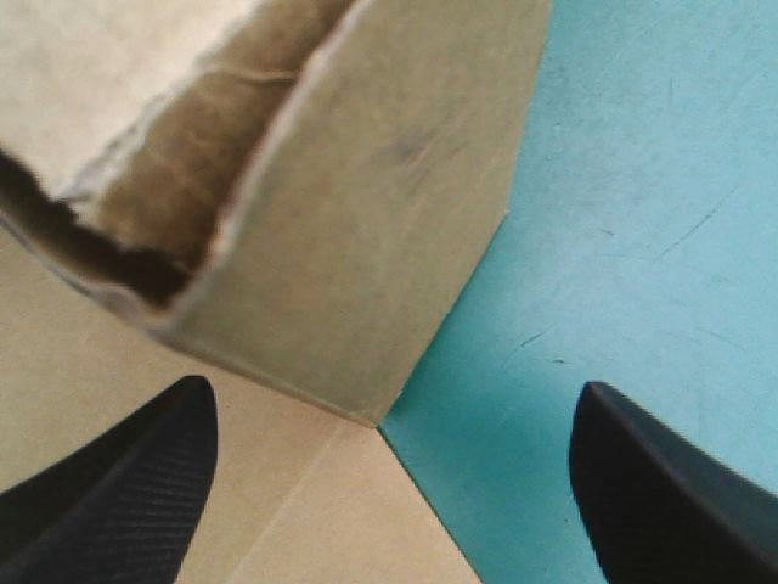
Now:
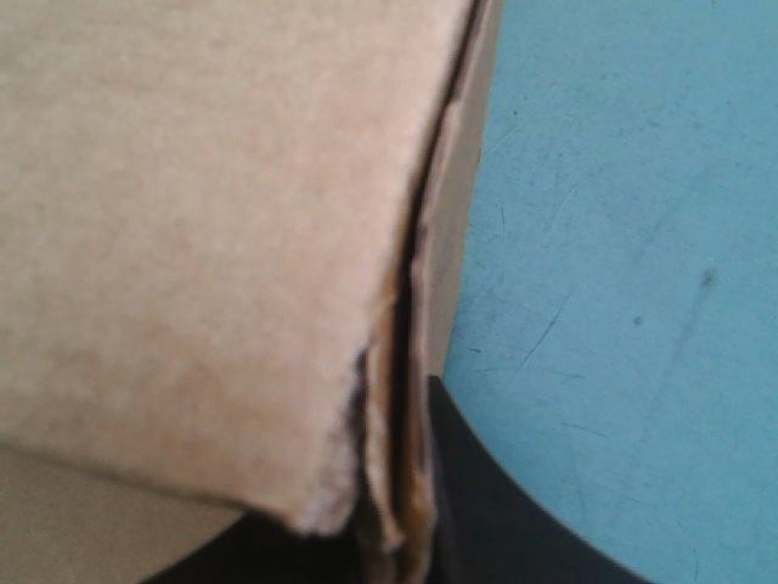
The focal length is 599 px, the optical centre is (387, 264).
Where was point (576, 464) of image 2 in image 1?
[703, 374]
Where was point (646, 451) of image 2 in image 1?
out of view
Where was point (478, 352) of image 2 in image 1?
[611, 234]
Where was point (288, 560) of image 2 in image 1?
on the gripper
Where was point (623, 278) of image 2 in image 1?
out of view
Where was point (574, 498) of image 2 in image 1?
[693, 409]
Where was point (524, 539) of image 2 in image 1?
on the gripper
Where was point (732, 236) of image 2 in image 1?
out of view
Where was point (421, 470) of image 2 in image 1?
on the gripper
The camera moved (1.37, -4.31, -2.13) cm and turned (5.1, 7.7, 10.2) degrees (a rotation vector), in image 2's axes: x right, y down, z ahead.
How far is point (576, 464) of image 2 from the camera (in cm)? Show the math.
In image 1: (703, 374)
Lens distortion: small
Corrected for the turn = (703, 374) rotated by (-5.1, -7.7, -10.2) degrees = (629, 373)
Disparity in y = 373 − 464 = -91 px
Pixels from centre = 373 − 264 = 109 px
Depth = (focal length × move down − pixels from centre × move ahead) / disparity = (599 × (-4.31) − 109 × (-2.13)) / (-91) = (-2581.69 − (-232.17)) / (-91) = -2349.52 / (-91) = 25.8 cm
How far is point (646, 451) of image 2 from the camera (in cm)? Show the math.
In image 1: out of view, so can't triangulate
Depth by eye ≈ 26.1 cm
